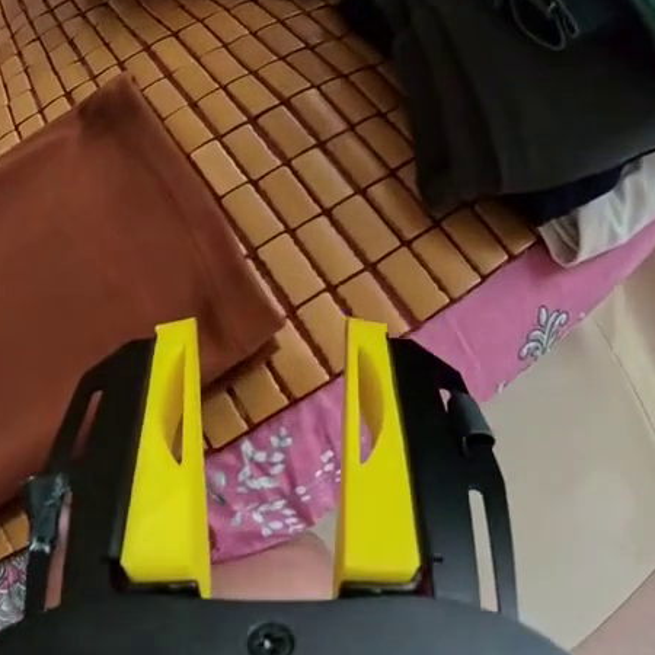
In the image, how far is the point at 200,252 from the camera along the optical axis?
0.679ft

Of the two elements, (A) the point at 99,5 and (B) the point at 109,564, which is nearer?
(B) the point at 109,564

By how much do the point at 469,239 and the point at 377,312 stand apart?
0.068 m

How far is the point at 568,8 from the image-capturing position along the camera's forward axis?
0.444ft

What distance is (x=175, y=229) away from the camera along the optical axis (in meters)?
0.210

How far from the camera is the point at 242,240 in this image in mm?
214

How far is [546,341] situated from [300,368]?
0.161m

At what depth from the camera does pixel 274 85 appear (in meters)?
0.237

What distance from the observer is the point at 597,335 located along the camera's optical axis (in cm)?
80.4

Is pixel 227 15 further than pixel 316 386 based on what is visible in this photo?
Yes

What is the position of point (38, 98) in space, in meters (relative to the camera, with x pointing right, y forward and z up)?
(-0.218, 0.234, 0.179)

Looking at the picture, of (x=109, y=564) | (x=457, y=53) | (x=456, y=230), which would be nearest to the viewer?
(x=109, y=564)

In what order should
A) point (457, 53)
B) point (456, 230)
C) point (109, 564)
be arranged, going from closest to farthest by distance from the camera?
point (109, 564)
point (457, 53)
point (456, 230)

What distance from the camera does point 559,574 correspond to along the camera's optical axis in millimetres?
697

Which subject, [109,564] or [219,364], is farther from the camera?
[219,364]

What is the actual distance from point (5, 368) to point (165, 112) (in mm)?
190

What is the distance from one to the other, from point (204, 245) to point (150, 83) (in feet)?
0.467

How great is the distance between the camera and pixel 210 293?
20.3cm

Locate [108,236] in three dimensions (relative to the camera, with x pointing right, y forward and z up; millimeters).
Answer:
(-123, 206, 52)

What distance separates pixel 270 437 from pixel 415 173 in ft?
0.537

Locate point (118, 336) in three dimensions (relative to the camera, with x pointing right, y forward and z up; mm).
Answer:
(-109, 196, -5)

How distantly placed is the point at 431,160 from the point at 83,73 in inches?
10.38

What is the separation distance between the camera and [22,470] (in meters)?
0.175
